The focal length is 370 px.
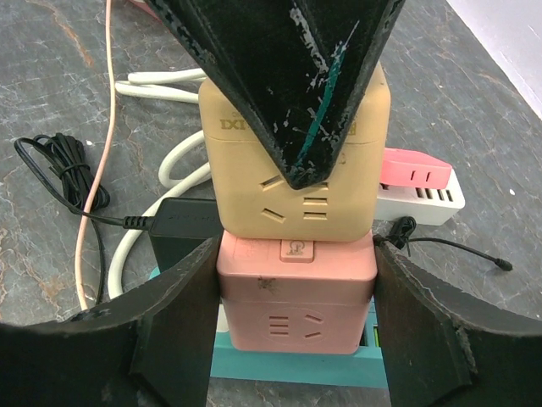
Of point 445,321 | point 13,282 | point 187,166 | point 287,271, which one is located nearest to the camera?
point 445,321

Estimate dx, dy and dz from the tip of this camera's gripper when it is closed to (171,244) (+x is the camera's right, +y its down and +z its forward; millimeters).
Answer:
(-55, 1, 18)

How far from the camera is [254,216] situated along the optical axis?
124mm

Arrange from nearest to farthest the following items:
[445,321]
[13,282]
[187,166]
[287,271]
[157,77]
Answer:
[445,321] < [287,271] < [13,282] < [187,166] < [157,77]

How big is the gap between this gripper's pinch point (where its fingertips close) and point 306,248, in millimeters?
18

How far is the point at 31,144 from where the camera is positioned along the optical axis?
0.251 metres

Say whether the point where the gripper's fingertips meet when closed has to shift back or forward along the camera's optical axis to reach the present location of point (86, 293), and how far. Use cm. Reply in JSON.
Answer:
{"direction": "forward", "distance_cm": 6.9}

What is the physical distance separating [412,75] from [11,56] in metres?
0.395

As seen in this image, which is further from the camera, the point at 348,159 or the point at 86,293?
the point at 86,293

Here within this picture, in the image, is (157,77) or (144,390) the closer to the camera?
(144,390)

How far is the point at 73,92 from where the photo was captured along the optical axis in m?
0.289

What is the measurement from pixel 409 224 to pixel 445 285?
21.0 centimetres

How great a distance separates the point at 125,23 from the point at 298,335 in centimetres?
32.6

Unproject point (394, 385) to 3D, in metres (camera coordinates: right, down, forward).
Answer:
(0.039, 0.057, 0.112)

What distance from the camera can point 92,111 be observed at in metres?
0.285

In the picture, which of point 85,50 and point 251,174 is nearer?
point 251,174

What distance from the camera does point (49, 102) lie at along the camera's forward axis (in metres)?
0.280

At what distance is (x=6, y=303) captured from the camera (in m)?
0.206

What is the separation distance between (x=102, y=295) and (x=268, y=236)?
13.8cm

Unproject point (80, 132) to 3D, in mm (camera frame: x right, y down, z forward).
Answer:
(-135, -50, 273)

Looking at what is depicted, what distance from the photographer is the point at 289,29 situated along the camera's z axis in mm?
80

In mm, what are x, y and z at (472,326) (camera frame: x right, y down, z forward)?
(35, 22, 61)

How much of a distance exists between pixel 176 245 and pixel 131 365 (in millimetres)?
100

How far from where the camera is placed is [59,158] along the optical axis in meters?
0.247

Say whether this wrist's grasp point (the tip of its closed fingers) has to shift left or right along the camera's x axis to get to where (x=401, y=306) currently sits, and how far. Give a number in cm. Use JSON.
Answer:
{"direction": "right", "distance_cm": 2.6}

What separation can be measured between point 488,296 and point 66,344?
1.056 feet

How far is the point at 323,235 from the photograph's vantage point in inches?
5.00
